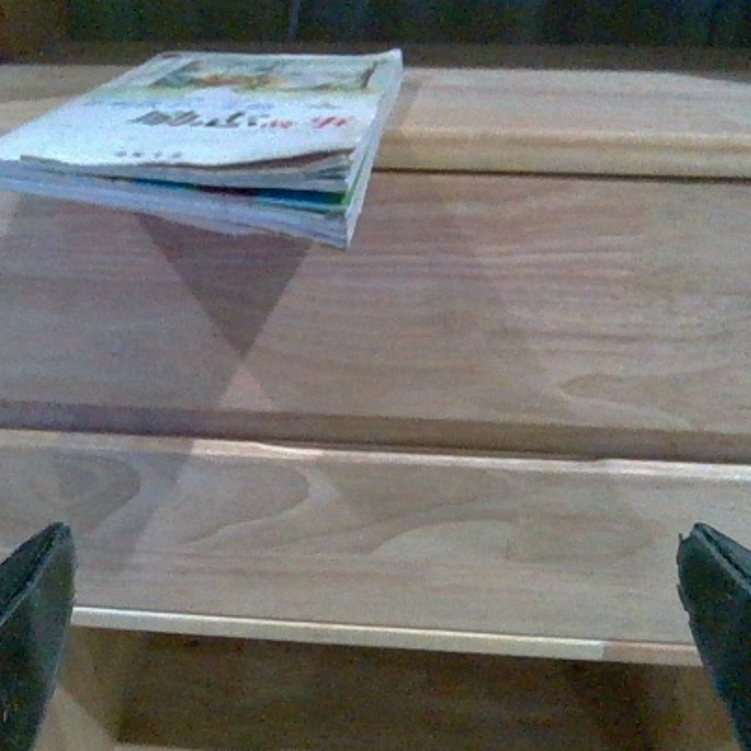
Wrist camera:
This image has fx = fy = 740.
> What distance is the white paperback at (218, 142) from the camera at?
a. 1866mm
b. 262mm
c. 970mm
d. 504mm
b
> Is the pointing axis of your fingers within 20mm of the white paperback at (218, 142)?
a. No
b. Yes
a
